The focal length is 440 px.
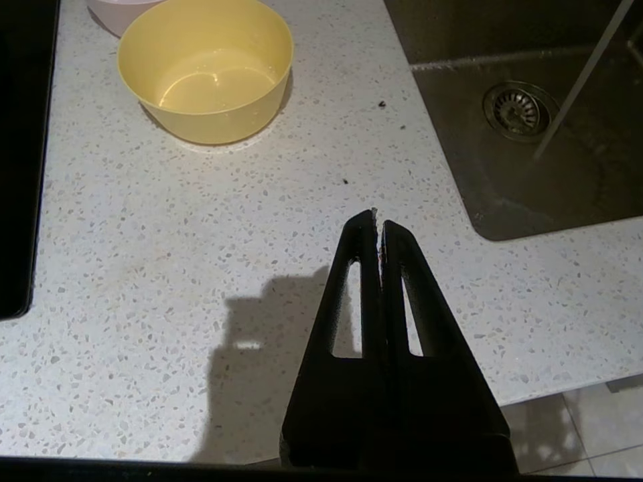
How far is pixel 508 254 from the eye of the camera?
289 millimetres

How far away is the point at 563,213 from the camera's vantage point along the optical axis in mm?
567

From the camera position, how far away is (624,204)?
1.888ft

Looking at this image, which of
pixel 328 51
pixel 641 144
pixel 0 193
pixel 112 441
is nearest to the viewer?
pixel 112 441

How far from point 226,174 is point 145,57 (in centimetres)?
10.0

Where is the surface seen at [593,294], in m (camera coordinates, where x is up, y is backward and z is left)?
(-0.035, -0.279, -0.177)

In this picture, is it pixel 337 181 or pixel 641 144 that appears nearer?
pixel 337 181

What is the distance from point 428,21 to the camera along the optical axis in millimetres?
594

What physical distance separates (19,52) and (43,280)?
0.19 meters

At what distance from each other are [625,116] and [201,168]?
2.115 feet

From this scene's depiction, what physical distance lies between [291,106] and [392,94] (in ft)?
0.27

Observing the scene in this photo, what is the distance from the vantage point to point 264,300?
0.881 ft

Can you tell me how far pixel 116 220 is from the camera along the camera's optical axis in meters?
0.29

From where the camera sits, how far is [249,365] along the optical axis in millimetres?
253

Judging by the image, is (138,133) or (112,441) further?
(138,133)

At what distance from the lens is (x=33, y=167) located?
0.988 feet

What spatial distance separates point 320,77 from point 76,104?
18.2cm

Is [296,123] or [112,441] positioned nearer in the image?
[112,441]

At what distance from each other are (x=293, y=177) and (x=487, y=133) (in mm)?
416

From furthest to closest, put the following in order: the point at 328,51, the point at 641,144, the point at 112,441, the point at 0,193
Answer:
1. the point at 641,144
2. the point at 328,51
3. the point at 0,193
4. the point at 112,441

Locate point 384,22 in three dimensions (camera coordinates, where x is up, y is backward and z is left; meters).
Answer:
(0.194, -0.390, -0.056)

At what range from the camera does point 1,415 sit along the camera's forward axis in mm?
241

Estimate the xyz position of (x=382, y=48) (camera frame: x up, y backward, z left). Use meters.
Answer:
(0.163, -0.373, -0.052)
